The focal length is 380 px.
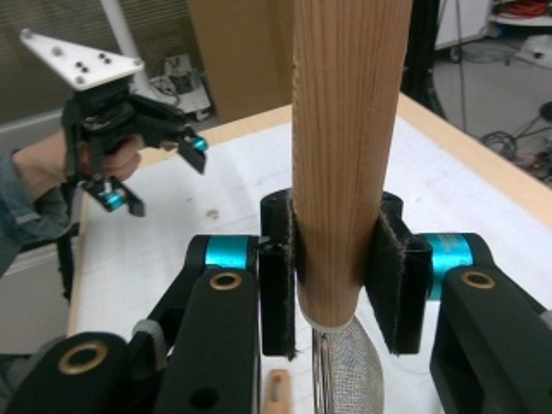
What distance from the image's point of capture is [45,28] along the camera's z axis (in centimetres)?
224.9

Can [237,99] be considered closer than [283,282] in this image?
No

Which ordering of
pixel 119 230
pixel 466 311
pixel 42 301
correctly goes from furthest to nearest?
pixel 42 301 > pixel 119 230 > pixel 466 311

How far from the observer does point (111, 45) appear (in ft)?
7.913

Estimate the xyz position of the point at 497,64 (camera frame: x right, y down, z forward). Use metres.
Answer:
(1.314, -0.844, 2.157)

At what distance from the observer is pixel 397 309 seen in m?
0.080

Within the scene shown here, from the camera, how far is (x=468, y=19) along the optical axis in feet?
7.181

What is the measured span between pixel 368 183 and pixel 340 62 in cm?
2.6

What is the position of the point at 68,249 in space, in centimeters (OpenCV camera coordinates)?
(-29.1, 5.9, 53.4)

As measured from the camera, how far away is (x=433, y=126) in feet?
1.935

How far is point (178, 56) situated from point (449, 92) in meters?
1.651

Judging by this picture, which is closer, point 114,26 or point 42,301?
point 42,301

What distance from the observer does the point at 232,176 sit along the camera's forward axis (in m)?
0.564

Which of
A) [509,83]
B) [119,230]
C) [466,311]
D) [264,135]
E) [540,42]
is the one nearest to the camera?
[466,311]

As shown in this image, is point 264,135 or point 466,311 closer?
point 466,311

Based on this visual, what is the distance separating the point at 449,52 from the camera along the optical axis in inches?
90.85

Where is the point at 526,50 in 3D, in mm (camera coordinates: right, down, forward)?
(1508, -939, 2178)

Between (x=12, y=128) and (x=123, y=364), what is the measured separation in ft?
9.902

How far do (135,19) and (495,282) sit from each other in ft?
8.871

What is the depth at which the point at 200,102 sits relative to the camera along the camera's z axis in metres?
2.115

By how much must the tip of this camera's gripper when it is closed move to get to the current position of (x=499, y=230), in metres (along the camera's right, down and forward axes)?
(0.230, 0.017, 0.285)

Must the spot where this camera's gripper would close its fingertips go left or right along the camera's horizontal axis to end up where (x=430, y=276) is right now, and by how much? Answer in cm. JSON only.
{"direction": "right", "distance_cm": 1.8}

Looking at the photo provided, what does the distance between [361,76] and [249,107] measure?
80.80 inches

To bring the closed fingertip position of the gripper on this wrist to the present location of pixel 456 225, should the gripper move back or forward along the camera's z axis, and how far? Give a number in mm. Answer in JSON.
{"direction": "forward", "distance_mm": 303}

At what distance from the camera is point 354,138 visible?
0.244 feet

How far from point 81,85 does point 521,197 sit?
485 millimetres

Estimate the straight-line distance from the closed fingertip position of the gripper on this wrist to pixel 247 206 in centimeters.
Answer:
39.5
